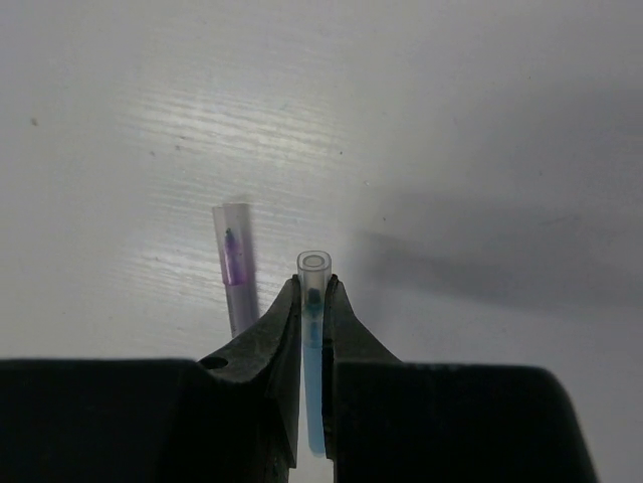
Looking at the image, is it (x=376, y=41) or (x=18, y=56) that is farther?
(x=18, y=56)

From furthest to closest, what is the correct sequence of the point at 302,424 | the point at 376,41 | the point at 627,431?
1. the point at 627,431
2. the point at 376,41
3. the point at 302,424

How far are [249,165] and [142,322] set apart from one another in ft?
0.35

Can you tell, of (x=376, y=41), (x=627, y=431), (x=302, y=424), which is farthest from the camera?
(x=627, y=431)

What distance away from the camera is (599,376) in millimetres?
177

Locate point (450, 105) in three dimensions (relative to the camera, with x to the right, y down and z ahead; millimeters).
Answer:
(49, -54, 160)

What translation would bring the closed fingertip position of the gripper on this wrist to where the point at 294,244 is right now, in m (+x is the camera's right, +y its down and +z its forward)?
(-0.011, -0.016, 0.037)

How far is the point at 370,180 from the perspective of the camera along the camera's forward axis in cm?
17.3

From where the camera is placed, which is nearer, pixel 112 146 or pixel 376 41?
pixel 376 41

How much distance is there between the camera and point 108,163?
19.3 cm

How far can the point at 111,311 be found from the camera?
0.704 ft

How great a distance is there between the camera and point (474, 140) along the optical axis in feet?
0.53

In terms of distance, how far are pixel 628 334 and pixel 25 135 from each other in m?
0.30

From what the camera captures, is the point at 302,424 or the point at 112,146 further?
the point at 112,146

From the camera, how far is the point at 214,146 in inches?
7.15

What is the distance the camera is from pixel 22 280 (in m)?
0.22

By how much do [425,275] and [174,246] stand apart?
123 millimetres

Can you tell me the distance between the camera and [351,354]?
0.08 metres

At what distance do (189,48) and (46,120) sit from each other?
0.09 metres

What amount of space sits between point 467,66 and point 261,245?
0.384ft

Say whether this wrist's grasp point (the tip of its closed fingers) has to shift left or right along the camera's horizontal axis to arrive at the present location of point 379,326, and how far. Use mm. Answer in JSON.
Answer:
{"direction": "right", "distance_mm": 29}

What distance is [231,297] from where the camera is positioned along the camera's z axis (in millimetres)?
194

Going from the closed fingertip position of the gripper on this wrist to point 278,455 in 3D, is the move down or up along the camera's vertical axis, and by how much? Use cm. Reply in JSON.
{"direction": "down", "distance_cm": 1.9}

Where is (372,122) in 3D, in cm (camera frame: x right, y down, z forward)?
(1.8, -4.9, 16.7)

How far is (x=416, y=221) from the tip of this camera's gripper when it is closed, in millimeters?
56

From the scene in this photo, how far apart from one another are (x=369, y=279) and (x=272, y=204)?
5.6 centimetres

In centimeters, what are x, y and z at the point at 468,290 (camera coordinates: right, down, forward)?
(6.2, 2.3, 17.7)
